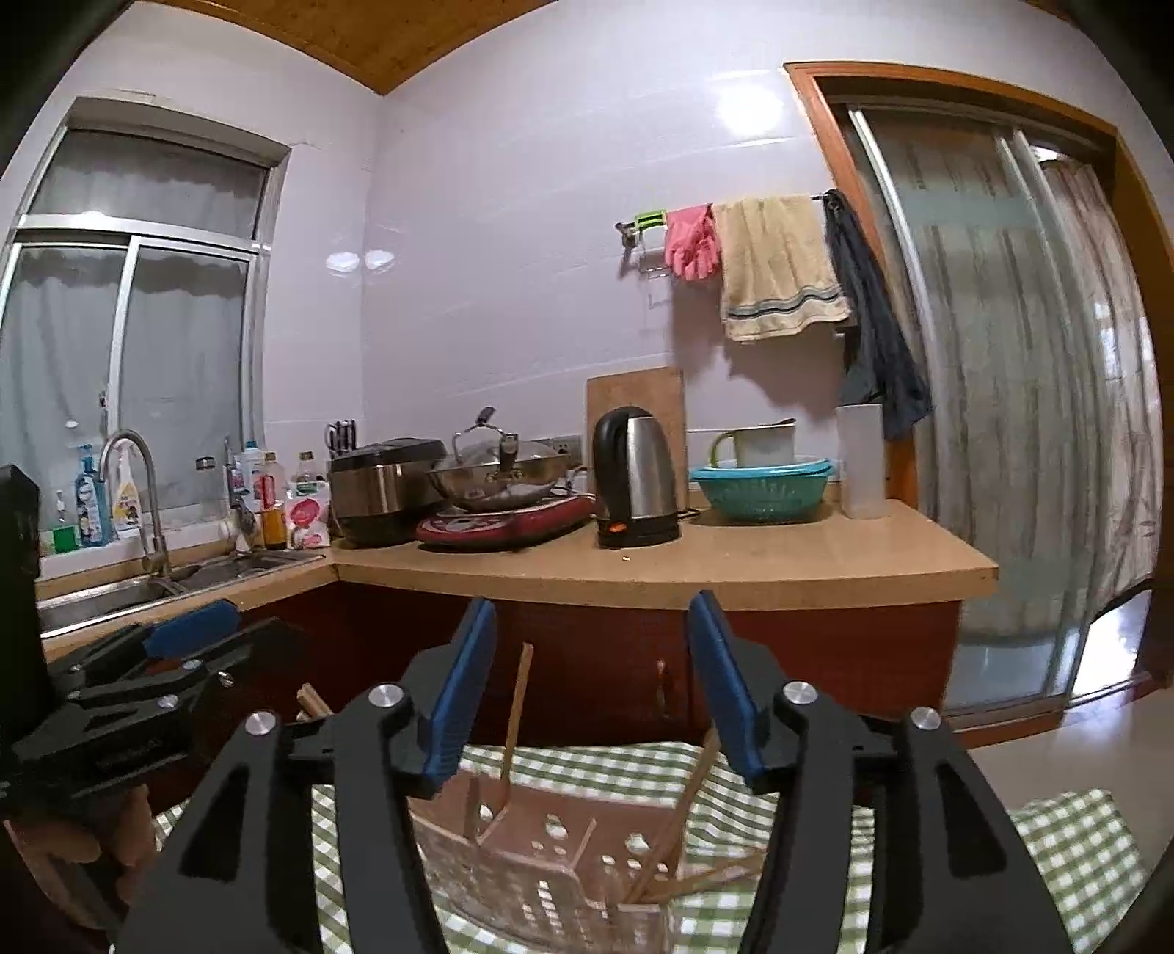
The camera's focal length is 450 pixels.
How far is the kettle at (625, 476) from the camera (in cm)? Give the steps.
Physical span: about 13.6 cm
Opposite edges: (595, 480), (673, 472)
Span in the image = sqrt((673 - 595)^2 + (480 - 472)^2) = 78 px
Depth = focal length * physical span / span in the image = 450 * 13.6 / 78 = 78.5 cm
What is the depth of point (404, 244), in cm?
140.0
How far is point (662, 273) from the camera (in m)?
1.06
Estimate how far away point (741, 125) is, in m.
0.89
